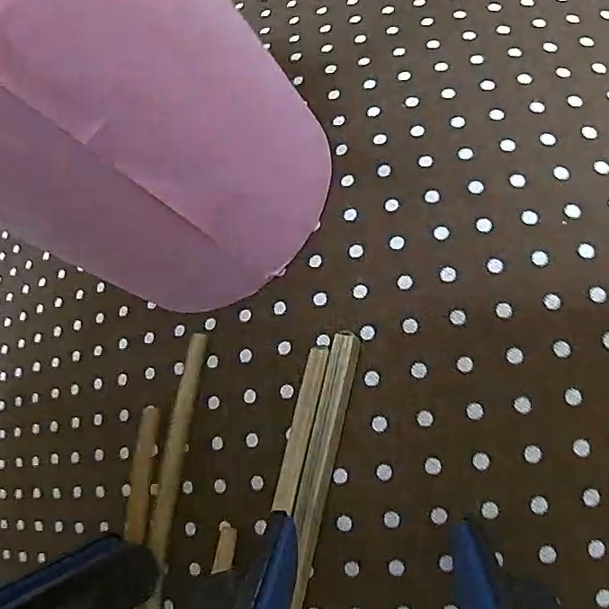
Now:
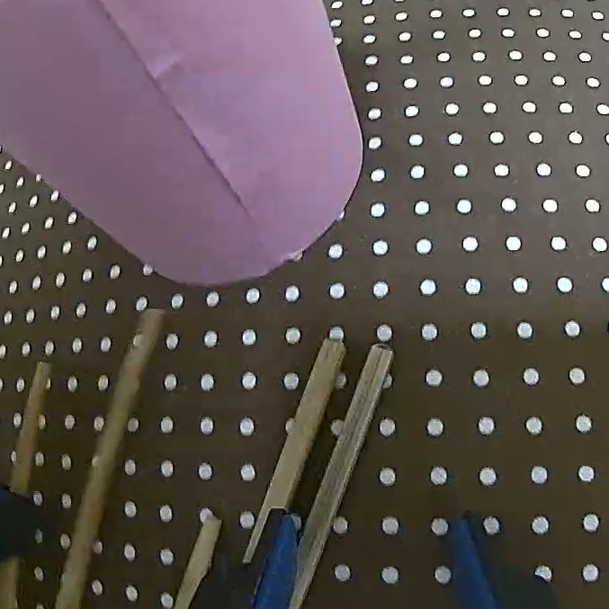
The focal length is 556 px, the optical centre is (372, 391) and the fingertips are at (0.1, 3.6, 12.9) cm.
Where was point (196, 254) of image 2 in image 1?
[185, 285]
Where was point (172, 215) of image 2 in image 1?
[150, 256]
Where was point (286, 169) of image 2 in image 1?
[243, 195]
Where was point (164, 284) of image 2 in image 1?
[167, 316]
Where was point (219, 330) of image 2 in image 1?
[219, 352]
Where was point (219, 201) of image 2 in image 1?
[185, 236]
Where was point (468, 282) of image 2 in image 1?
[443, 272]
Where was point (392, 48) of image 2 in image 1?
[349, 53]
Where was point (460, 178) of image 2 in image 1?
[425, 169]
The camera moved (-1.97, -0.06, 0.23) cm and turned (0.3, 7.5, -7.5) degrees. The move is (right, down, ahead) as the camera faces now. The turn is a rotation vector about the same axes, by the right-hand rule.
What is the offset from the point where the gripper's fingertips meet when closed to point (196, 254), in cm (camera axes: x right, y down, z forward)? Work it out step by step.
Same point in image 1: (185, 285)
Lens distortion: significant, but it mostly cancels in the depth
With the camera's turn undone = (185, 285) rotated by (-0.3, -7.5, 7.5) degrees = (117, 253)
Parallax in x = 117 - 196 = -79 px
Pixels from centre = 117 - 372 = -255 px
Depth = (focal length * move right - pixels from centre * move ahead) / parallax = (556 * (-1.97) - (-255) * 0.23) / (-79) = (-1095.32 - (-58.65)) / (-79) = -1036.67 / (-79) = 13.1 cm
Right of the camera ≈ -4.4 cm
Down from the camera ≈ -3.5 cm
From the fingertips = (right, down, depth) - fingertips = (-4.4, -3.5, 13.1) - (0.1, 3.6, 12.9) = (-4.5, -7.1, 0.2) cm
Is that point where the fingertips would close? no
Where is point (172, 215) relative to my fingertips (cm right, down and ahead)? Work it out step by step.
Same point in image 1: (150, 256)
Lens distortion: significant, but it mostly cancels in the depth
With the camera's turn undone = (150, 256) rotated by (-0.3, -7.5, 7.5) degrees = (82, 216)
Parallax in x = 82 - 172 = -90 px
Pixels from centre = 82 - 372 = -290 px
Depth = (focal length * move right - pixels from centre * move ahead) / parallax = (556 * (-1.97) - (-290) * 0.23) / (-90) = (-1095.32 - (-66.7)) / (-90) = -1028.62 / (-90) = 11.4 cm
Right of the camera ≈ -4.5 cm
Down from the camera ≈ -3.9 cm
From the fingertips = (right, down, depth) - fingertips = (-4.5, -3.9, 11.4) - (0.1, 3.6, 12.9) = (-4.6, -7.5, -1.5) cm
Is that point where the fingertips would close? no
